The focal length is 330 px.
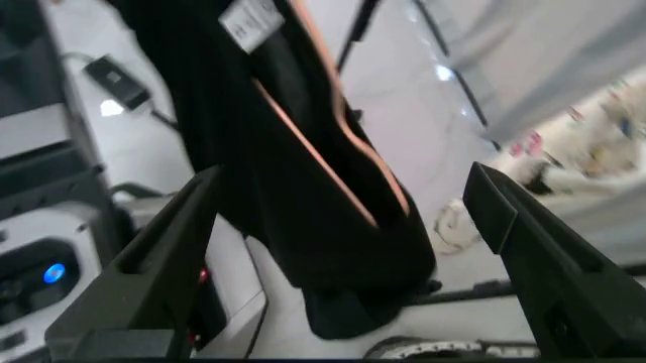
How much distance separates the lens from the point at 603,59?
105.2cm

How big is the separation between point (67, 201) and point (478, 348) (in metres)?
0.730

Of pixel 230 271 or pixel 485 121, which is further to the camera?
pixel 485 121

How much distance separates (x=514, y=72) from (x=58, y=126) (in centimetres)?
154.3

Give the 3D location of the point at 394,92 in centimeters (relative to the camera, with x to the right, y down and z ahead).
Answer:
(32.9, -40.1, 146.9)

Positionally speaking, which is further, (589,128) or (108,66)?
(108,66)

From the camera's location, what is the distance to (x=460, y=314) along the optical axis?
3.768 ft

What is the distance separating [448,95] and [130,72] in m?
1.352

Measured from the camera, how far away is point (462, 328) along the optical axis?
113.4cm

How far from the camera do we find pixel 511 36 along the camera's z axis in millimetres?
1343

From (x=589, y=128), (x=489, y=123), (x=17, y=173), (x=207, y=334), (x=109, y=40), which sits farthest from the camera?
(x=489, y=123)

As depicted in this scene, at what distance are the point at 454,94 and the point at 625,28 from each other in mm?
641

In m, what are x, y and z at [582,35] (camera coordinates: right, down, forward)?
(0.891, -0.495, 1.093)

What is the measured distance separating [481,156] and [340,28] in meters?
0.872

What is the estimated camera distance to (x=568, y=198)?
1.049 ft

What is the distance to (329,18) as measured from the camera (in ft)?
5.036

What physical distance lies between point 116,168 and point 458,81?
150.0 cm

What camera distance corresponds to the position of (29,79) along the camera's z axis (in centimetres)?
38.2

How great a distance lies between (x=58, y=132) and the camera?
1.210 feet

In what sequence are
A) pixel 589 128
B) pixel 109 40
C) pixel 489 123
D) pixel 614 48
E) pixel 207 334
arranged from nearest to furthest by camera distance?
pixel 589 128
pixel 207 334
pixel 614 48
pixel 109 40
pixel 489 123

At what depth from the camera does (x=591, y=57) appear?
1071 millimetres

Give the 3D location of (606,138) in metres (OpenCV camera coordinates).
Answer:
(0.352, -0.052, 0.396)

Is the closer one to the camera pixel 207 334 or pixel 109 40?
pixel 207 334
